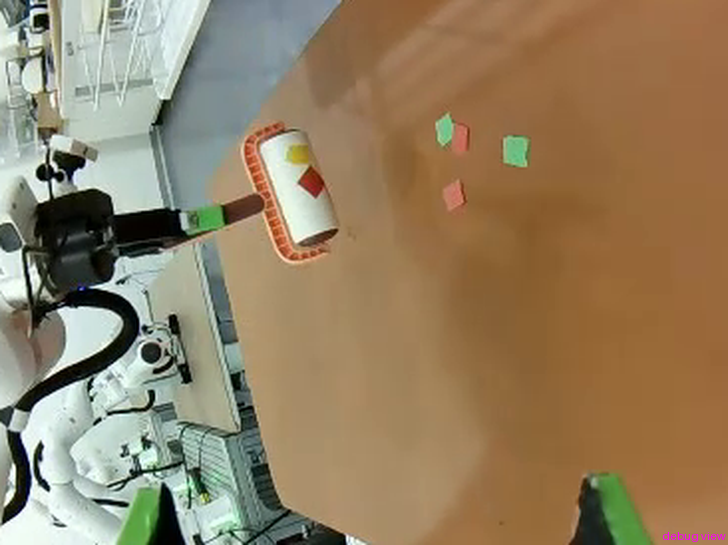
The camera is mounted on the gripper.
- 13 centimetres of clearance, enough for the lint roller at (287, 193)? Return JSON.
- {"result": true}
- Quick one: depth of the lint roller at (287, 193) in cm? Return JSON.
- {"result_cm": 65.2}
